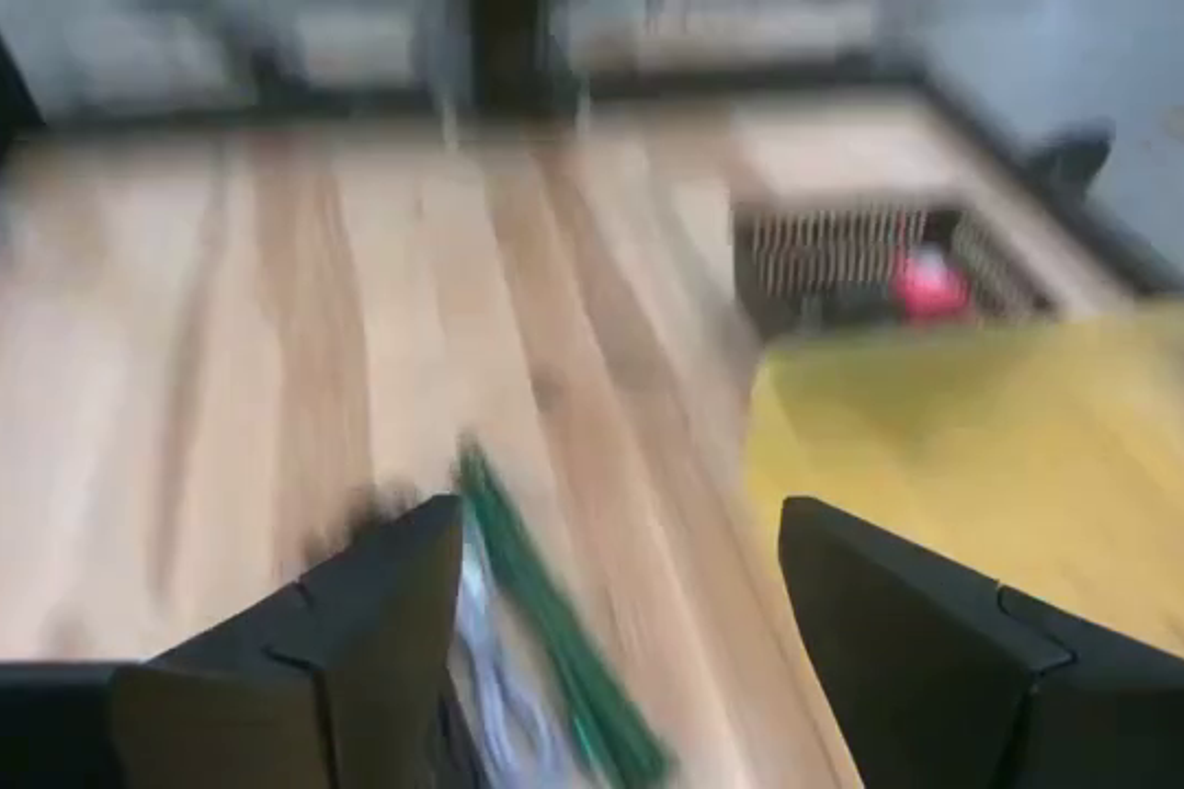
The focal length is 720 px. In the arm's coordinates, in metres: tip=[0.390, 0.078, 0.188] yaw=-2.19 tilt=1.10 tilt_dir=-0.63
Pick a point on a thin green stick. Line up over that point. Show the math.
Thin green stick: pixel (544, 625)
Spot straight below the gripper: below the image
Error right in the image ~ -0.010 m
Error up in the image ~ 0.069 m
Image right, in the arm's axes = (cos(yaw), sin(yaw)) = (cos(-2.19), sin(-2.19)) = (-0.580, -0.814)
Image up, in the arm's axes = (-sin(yaw), cos(yaw)) = (0.814, -0.580)
Move = error right * image right + error up * image up = -0.010 * (-0.580, -0.814) + 0.069 * (0.814, -0.580) = (0.062, -0.032) m
Goal = tip + move = (0.390, 0.078) + (0.062, -0.032) = (0.452, 0.046) m
Distance to move = sqrt(0.062**2 + (-0.032)**2) = 0.070 m
Lined up before the move (within 0.02 m)? 0.070 >= 0.02, so no
